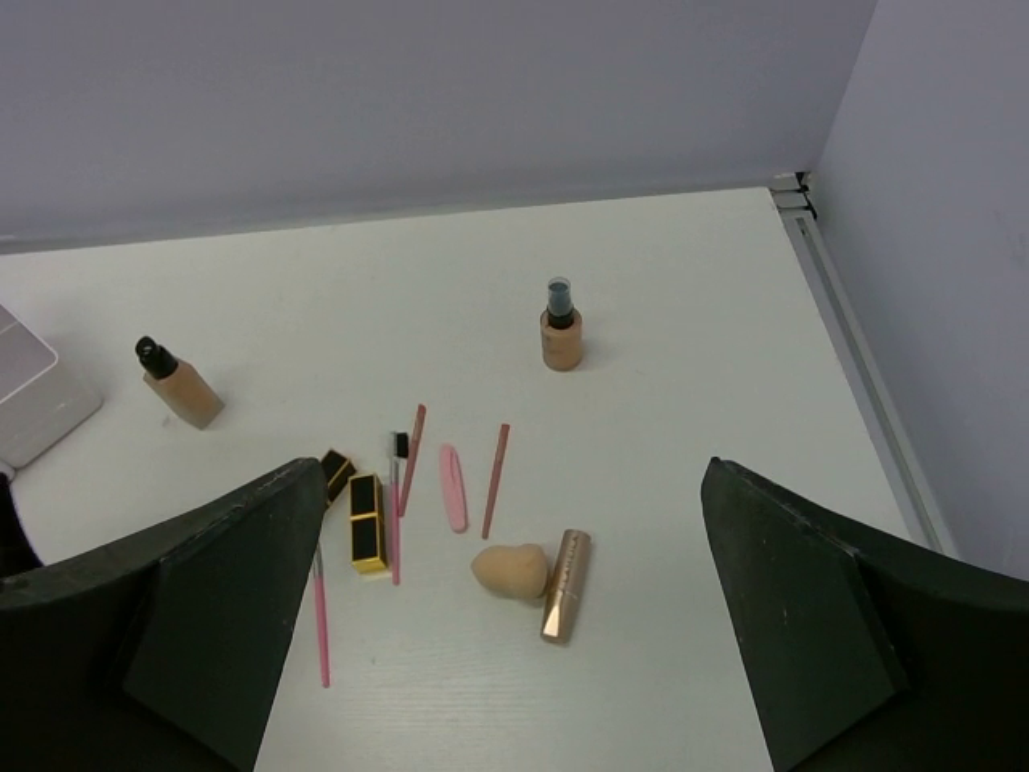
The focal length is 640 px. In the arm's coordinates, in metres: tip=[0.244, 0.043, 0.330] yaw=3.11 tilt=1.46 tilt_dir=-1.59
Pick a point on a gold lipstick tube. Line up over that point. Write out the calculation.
Gold lipstick tube: pixel (573, 558)
Spot straight below the gripper: (555, 695)
Gap right in the picture ≈ 0.015 m
Gap up in the picture ≈ 0.090 m
Picture right, in the arm's axes = (cos(yaw), sin(yaw)) = (cos(3.11), sin(3.11)) = (-1.000, 0.032)
Picture up, in the arm's axes = (-sin(yaw), cos(yaw)) = (-0.032, -1.000)
Move = gap right × picture right + gap up × picture up = 0.015 × (-1.000, 0.032) + 0.090 × (-0.032, -1.000) = (-0.018, -0.090) m
New position = tip + move = (0.244, 0.043) + (-0.018, -0.090) = (0.226, -0.047) m
Length of the move = √((-0.018)² + (-0.090)²) = 0.092 m
Lined up to begin with (within 0.02 m)? 0.092 ≥ 0.02, so no
